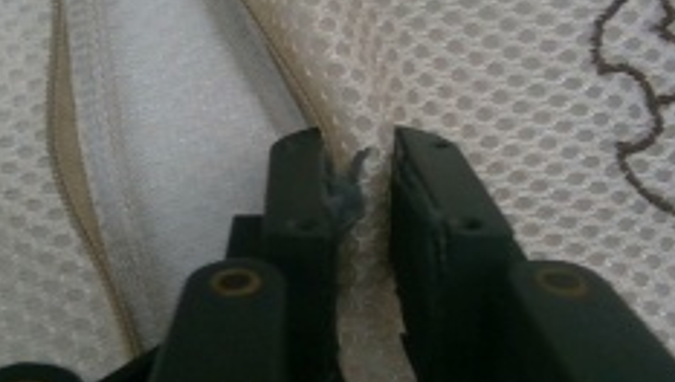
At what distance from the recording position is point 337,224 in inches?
3.56

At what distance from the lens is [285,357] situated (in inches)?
2.50

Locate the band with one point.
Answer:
(53, 91)

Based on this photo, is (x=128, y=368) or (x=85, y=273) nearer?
(x=128, y=368)

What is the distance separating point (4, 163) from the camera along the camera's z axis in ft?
0.388

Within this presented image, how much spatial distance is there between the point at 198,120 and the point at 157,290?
0.033m

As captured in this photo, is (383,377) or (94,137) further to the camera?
(94,137)

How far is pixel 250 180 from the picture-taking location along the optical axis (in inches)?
4.01

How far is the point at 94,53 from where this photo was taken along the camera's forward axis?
0.407ft

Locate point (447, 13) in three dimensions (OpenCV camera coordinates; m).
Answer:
(0.019, -0.030, 0.106)

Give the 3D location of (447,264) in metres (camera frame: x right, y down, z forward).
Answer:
(0.013, 0.009, 0.077)

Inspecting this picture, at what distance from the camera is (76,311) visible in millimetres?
117

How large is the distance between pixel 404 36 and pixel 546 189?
0.124 feet

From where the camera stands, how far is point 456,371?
0.265ft

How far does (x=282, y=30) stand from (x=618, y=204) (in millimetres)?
71

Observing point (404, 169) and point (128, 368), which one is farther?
point (404, 169)

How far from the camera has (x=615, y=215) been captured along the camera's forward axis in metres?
0.118

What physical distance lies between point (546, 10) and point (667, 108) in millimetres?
31
